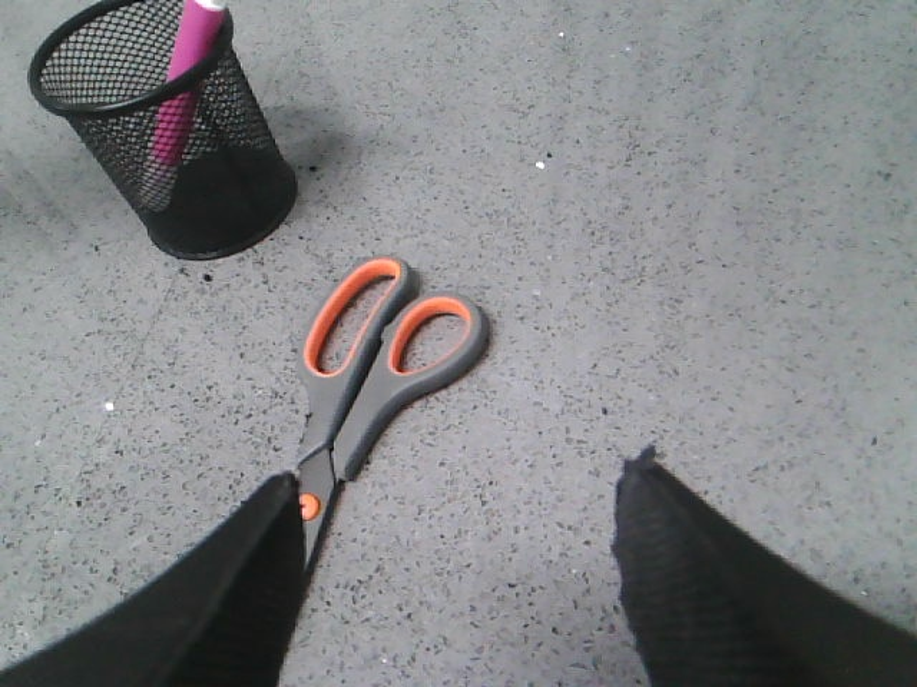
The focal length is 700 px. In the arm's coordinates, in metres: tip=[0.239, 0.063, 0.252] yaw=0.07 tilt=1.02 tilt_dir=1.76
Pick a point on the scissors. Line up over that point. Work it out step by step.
Scissors: at (354, 400)
Going straight down, the gripper lands at: (551, 684)
Gap right in the image: about -0.069 m
Gap up in the image: about 0.108 m
Image right, in the arm's axes = (cos(yaw), sin(yaw)) = (cos(0.07), sin(0.07)) = (0.998, 0.070)
Image up, in the arm's axes = (-sin(yaw), cos(yaw)) = (-0.070, 0.998)
Move = gap right * image right + gap up * image up = -0.069 * (0.998, 0.070) + 0.108 * (-0.070, 0.998) = (-0.076, 0.103) m
Goal = tip + move = (0.239, 0.063) + (-0.076, 0.103) = (0.163, 0.166) m
Length of the move = sqrt((-0.076)^2 + 0.103^2) = 0.128 m
Lined up already (within 0.02 m)? 0.128 >= 0.02, so no
